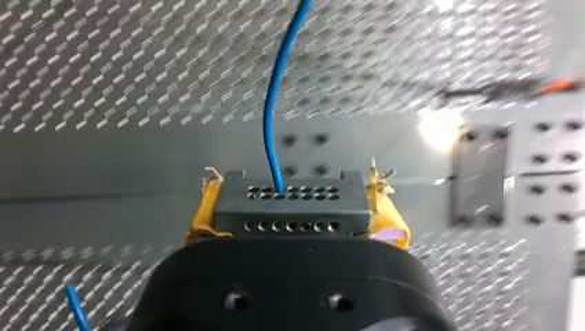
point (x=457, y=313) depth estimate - 425 millimeters.
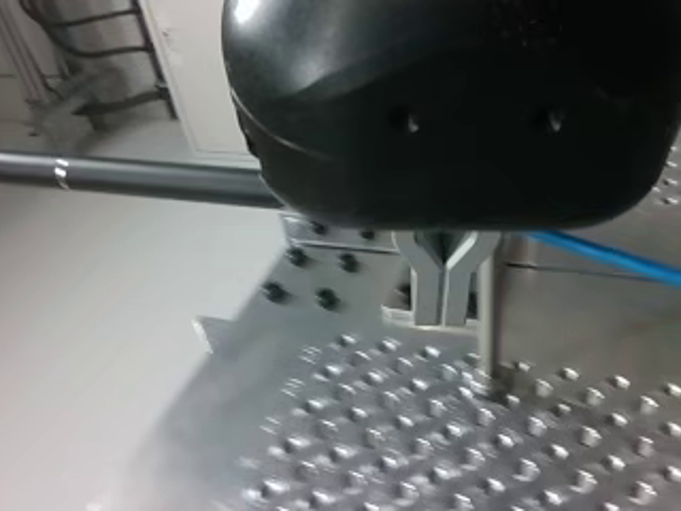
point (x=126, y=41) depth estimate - 2103 millimeters.
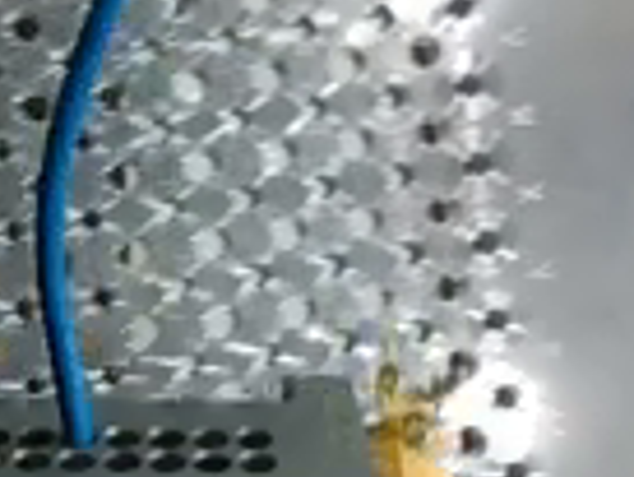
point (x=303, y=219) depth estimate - 355 millimeters.
